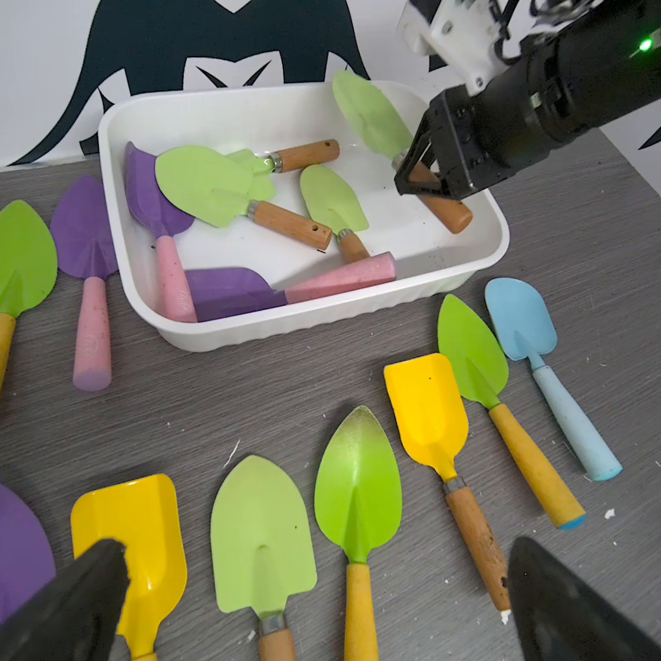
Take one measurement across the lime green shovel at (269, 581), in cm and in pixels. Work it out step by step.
Real size: about 7.2 cm
Edges: (215, 587), (316, 577)
Size in pixels = sqrt((316 - 215)^2 + (587 - 577)^2) = 101 px
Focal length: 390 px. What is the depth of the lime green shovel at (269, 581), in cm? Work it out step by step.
Distance = focal length * real size / size in pixels = 390 * 7.2 / 101 = 27.8 cm
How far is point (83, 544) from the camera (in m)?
0.26
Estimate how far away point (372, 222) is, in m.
0.45
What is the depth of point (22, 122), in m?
0.41
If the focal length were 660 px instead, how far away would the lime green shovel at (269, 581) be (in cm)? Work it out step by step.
Distance = focal length * real size / size in pixels = 660 * 7.2 / 101 = 47.0 cm
